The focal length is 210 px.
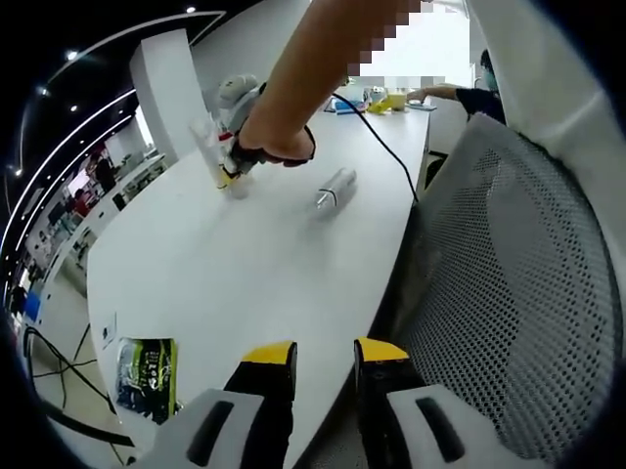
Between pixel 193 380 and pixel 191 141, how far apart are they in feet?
9.78

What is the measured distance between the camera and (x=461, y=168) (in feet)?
0.57

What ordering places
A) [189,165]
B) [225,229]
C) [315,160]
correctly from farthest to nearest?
1. [189,165]
2. [315,160]
3. [225,229]

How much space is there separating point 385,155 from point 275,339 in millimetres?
422

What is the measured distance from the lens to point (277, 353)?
9.5cm

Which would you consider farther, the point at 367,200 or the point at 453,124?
the point at 453,124

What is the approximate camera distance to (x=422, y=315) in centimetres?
16.2

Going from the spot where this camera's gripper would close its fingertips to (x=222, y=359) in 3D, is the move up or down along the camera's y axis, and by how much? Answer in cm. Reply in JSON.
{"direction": "down", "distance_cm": 6.3}

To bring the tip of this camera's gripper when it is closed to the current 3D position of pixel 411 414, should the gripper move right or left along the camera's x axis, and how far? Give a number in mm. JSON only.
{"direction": "right", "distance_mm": 31}

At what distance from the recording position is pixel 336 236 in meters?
0.26

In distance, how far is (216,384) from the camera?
15.1cm

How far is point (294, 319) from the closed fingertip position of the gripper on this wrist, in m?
0.08

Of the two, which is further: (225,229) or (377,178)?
(377,178)

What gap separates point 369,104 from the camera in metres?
0.77

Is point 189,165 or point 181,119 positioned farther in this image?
point 181,119

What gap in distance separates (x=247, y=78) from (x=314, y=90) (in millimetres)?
127

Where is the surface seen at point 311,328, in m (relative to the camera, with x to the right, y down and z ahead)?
(-0.010, 0.077, 0.186)

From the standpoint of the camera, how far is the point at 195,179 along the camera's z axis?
0.55 metres

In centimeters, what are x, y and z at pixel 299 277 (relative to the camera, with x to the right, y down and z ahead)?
(-2.5, 3.4, 22.9)

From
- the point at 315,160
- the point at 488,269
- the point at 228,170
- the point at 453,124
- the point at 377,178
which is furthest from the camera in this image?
the point at 453,124

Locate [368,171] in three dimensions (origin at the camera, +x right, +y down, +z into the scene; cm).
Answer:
(8.8, -14.7, 37.3)

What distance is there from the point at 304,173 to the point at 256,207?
0.13 m

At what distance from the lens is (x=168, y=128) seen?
1.71 m

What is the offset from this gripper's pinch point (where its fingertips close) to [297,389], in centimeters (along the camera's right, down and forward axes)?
(-1.9, 7.1, 2.2)

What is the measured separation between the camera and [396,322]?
18.5 cm

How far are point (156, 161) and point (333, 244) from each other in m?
2.51

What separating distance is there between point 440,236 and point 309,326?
0.16 m
